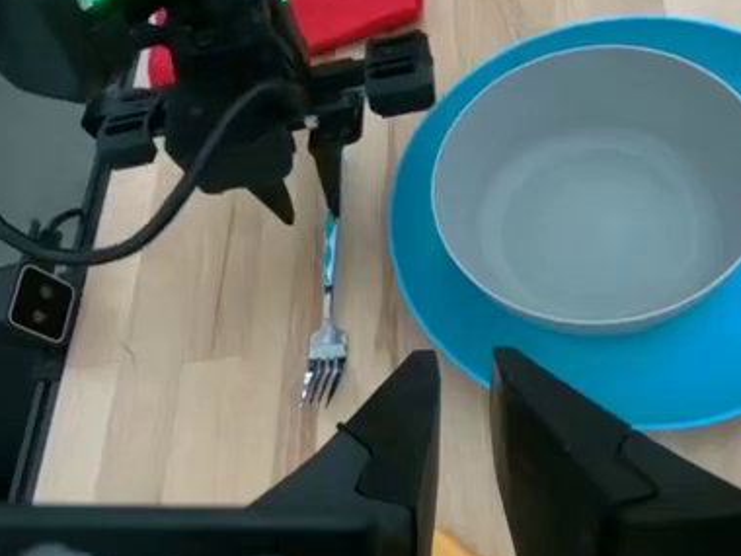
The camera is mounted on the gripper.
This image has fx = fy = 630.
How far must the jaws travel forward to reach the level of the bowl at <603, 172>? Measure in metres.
0.264 metres.
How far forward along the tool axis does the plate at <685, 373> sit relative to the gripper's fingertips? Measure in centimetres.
16.7 centimetres.
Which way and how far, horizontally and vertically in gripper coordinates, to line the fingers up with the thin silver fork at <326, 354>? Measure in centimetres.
Left 5.4 centimetres, down 12.0 centimetres.
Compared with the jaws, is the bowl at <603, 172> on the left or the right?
Right.
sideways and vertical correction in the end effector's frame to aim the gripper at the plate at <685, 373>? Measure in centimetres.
Right 12.5 centimetres, down 9.7 centimetres.
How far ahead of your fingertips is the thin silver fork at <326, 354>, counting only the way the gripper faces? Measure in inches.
9.0 inches.
